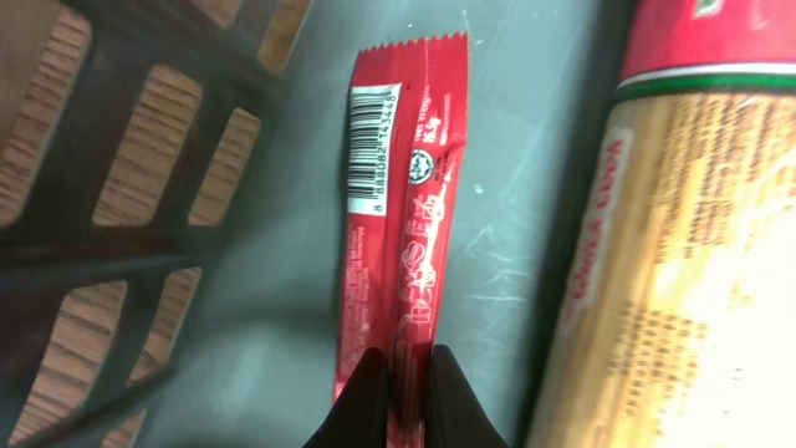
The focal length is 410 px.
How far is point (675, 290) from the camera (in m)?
0.08
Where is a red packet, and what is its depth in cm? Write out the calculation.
Pixel: (411, 74)
Edge pixels: (347, 236), (447, 241)
Size in the image = √((447 − 347)² + (241 − 236)²) = 100 px
Real size ≈ 2.5 cm
Depth = focal length × real size / size in the image = 410 × 2.5 / 100 = 10.2 cm
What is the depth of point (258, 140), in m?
0.09
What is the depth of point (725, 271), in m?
0.08
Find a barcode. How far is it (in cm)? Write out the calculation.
Pixel: (374, 100)
Edge pixels: (369, 214), (375, 86)
Size in the image = √((375 − 369)² + (214 − 86)²) = 128 px
Real size ≈ 3.0 cm
Depth = focal length × real size / size in the image = 410 × 3.0 / 128 = 9.6 cm
